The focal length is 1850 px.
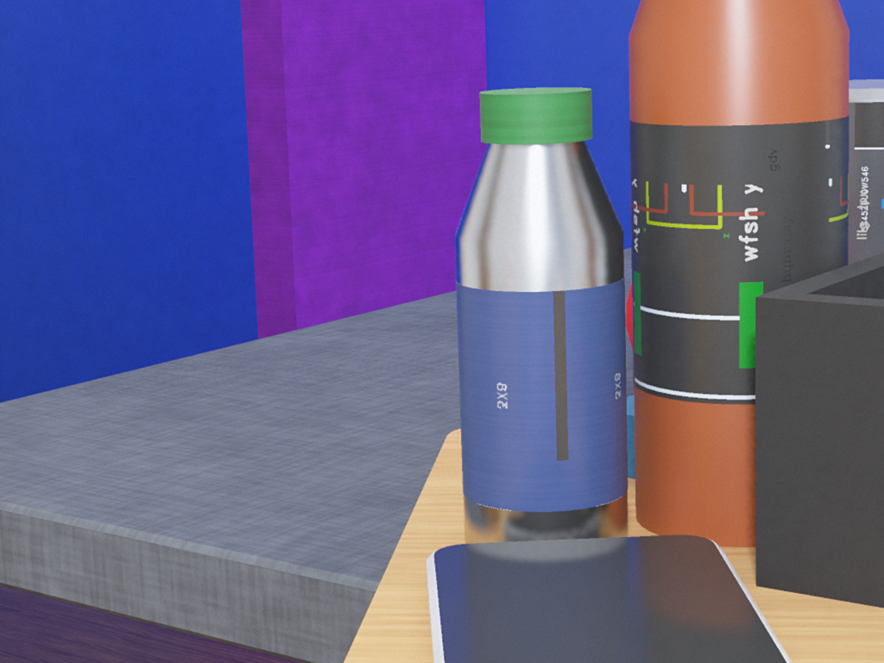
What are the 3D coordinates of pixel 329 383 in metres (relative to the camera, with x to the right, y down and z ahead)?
(-0.045, 0.021, 0.743)

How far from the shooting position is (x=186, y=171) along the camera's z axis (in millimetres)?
3513

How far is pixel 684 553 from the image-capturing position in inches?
18.70

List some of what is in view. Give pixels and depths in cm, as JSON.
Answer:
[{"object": "bottle", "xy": [541, 328], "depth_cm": 48.4}]

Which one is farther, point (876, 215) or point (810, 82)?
point (876, 215)

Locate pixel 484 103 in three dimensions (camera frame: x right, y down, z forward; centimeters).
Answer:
(1.1, -6.0, 49.0)

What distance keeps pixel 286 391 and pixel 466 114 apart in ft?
7.903

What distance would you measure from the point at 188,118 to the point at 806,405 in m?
3.118

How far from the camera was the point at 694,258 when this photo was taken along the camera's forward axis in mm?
496

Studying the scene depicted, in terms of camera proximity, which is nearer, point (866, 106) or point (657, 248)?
point (657, 248)

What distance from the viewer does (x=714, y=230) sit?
492 millimetres

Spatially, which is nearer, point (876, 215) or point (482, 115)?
point (482, 115)

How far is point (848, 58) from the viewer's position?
501 mm

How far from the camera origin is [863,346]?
1.460ft

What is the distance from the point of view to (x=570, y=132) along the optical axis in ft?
1.590

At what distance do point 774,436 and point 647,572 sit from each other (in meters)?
0.047

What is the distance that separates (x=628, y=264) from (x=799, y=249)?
537mm

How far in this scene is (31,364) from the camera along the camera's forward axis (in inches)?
143.55
